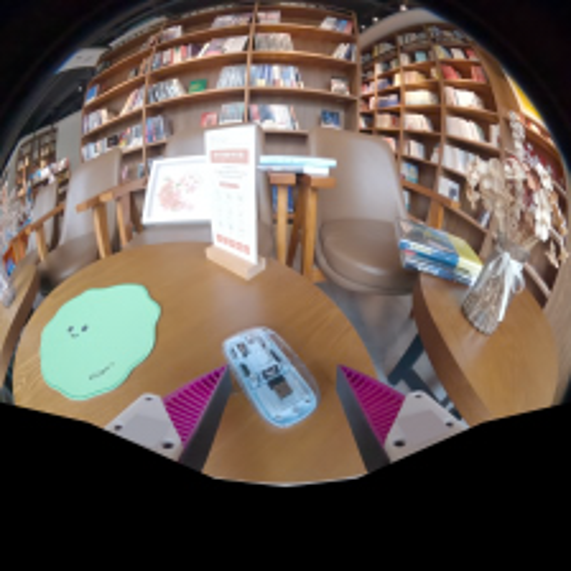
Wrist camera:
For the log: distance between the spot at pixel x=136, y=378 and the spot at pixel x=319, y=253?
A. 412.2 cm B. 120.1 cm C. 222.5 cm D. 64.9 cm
D
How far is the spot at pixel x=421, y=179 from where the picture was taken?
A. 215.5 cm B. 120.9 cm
A
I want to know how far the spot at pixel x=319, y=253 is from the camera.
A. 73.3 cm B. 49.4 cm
A
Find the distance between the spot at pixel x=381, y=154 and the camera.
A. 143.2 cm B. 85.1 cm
B
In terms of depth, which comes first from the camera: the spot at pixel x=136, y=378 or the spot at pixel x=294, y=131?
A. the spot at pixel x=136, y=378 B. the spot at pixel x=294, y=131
A
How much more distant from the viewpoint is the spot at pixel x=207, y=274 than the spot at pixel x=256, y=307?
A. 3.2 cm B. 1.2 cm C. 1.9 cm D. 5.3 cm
D
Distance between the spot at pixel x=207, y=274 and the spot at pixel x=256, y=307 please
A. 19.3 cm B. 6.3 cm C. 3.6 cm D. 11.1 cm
D
